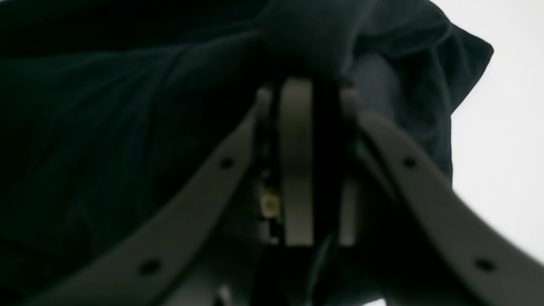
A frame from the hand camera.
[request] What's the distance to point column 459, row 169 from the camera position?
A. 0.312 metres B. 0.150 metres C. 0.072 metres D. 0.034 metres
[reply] A
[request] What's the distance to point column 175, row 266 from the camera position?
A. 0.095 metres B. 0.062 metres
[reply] B
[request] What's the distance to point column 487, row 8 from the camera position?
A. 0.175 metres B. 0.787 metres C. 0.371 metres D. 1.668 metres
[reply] C
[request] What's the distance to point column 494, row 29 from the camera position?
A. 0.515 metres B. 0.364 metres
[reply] B
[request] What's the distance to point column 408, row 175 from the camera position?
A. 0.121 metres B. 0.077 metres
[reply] B
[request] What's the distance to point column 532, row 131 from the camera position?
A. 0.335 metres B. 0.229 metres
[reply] A
